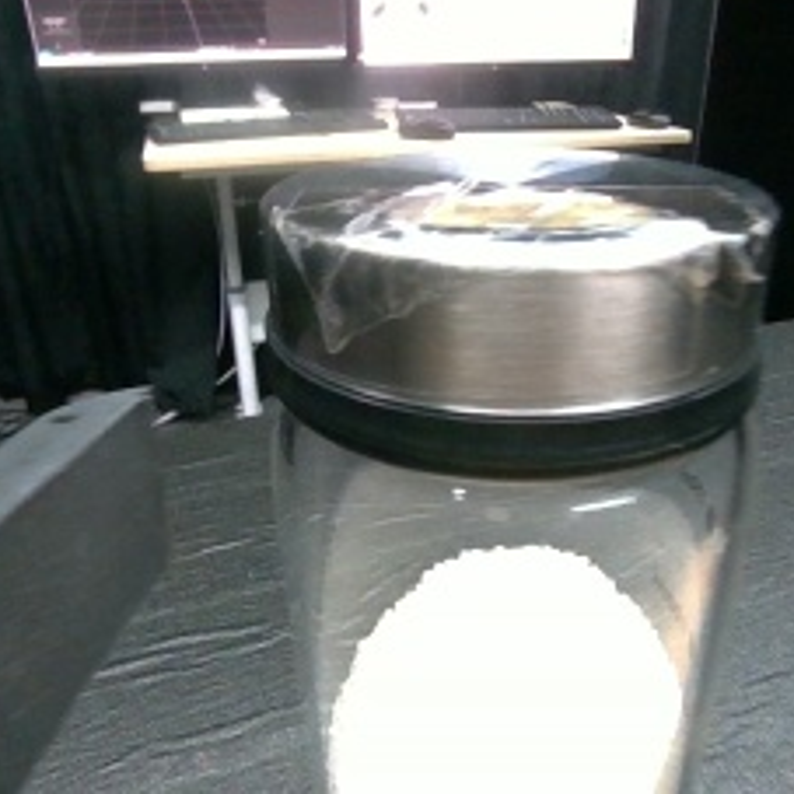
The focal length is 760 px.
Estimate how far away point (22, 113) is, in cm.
177.9
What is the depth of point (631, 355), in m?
0.067
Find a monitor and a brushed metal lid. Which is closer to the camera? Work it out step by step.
Monitor: pixel (131, 12), depth ~ 159.6 cm
Brushed metal lid: pixel (512, 281), depth ~ 6.3 cm
Comparison: 6.3 < 159.6
Closer to the camera: brushed metal lid
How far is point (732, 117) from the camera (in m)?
1.358
